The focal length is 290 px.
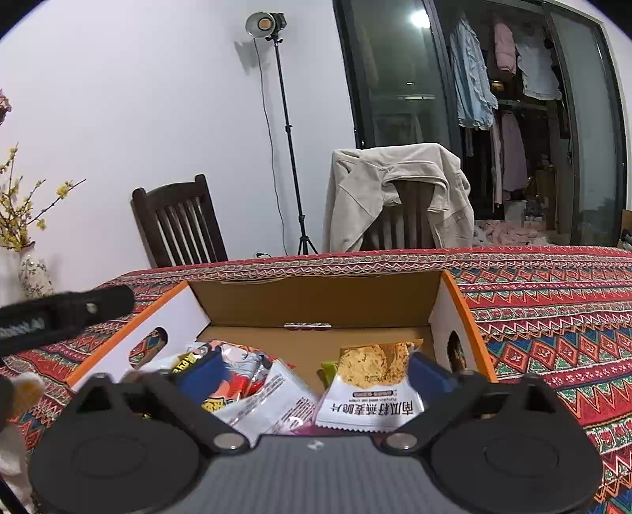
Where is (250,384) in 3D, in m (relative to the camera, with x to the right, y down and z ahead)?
(-0.054, 0.080, 0.226)

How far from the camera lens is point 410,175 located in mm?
969

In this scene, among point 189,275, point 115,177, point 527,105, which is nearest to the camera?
point 189,275

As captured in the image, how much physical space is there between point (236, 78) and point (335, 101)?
611 mm

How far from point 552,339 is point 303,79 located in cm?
181.3

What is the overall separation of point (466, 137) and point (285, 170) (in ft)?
6.512

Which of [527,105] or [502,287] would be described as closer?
[502,287]

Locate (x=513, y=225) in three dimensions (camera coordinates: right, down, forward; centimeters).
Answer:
(232.9, -71.2, 285.9)

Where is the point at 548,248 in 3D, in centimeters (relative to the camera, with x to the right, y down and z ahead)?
(49.0, -8.0, 47.7)

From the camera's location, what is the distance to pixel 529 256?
1.514ft

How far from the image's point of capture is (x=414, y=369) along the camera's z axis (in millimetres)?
122

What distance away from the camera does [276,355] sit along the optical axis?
316 millimetres

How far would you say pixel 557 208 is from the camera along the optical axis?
259.8cm

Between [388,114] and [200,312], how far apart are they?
1.833 metres

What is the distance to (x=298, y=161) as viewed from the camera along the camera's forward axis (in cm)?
165.1

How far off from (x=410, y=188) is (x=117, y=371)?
1.054 metres

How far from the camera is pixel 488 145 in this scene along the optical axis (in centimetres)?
237.2

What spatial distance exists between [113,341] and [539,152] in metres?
4.035

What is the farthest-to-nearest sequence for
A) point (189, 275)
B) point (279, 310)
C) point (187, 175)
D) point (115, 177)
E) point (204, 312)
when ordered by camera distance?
point (187, 175), point (115, 177), point (189, 275), point (204, 312), point (279, 310)

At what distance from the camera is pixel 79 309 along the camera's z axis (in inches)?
4.26

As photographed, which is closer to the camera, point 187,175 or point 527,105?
point 187,175

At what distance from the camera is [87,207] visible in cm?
58.7

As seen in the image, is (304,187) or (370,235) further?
(304,187)
